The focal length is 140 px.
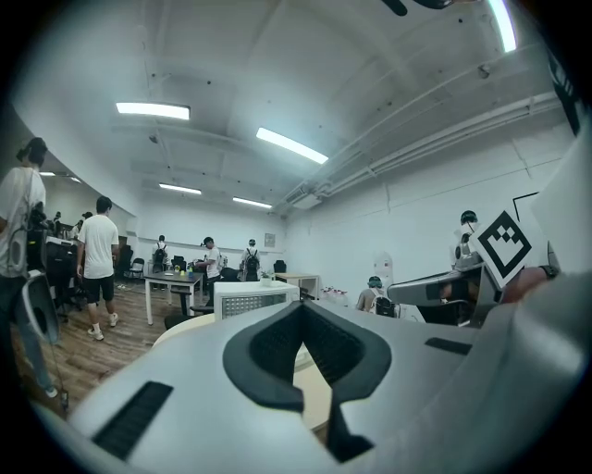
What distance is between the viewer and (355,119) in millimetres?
2074

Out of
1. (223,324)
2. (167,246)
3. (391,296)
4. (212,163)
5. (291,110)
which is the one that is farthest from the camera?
(167,246)

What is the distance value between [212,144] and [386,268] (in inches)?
160.39

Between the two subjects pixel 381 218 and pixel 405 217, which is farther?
pixel 381 218

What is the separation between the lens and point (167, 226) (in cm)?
343.2

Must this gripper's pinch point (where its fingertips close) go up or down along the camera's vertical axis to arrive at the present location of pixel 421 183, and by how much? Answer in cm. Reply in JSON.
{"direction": "up", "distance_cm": 93.1}

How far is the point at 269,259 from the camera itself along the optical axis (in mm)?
5315

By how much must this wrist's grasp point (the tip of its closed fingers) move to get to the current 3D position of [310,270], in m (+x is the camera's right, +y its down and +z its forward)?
(0.362, 1.052, 3.961)

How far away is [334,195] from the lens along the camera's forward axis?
374.7 cm

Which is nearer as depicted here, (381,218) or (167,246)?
(381,218)

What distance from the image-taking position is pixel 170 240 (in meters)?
3.444

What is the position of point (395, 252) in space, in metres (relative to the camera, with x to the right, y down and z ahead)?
(1.740, 0.331, 2.188)

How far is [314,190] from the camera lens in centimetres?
359.6

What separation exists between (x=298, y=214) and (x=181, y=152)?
4.053 metres

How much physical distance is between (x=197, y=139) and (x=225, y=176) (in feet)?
4.690

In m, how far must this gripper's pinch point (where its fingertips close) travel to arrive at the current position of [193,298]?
2.449

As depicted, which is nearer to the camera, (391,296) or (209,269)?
(391,296)

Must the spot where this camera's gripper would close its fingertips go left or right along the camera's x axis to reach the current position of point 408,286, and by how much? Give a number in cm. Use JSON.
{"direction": "right", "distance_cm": 12.6}

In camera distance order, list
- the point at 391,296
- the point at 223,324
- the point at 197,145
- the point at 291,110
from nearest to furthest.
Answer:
the point at 223,324 → the point at 391,296 → the point at 291,110 → the point at 197,145

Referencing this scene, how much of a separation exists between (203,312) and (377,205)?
318.1 centimetres

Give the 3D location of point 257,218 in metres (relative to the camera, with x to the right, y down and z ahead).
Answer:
(-1.543, -0.606, 5.202)

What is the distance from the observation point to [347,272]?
9.751ft

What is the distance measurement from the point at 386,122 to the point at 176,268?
4775 millimetres

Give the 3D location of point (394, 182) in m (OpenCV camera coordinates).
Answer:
(1.897, -1.003, 2.337)

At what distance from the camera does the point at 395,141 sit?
2093 millimetres

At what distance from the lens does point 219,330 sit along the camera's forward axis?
0.201 feet

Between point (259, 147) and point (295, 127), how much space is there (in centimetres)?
88.2
